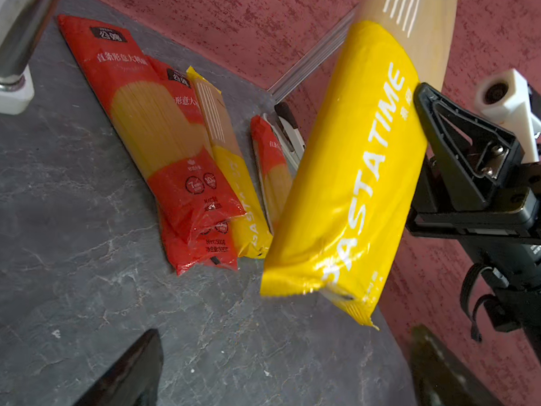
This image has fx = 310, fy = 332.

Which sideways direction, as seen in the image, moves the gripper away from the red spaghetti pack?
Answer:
right
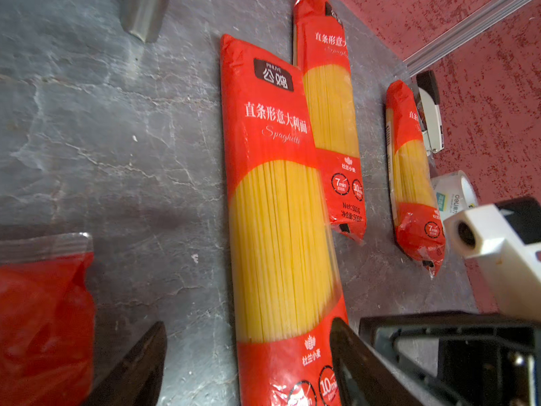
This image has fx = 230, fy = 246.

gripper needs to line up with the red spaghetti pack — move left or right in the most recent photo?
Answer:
right
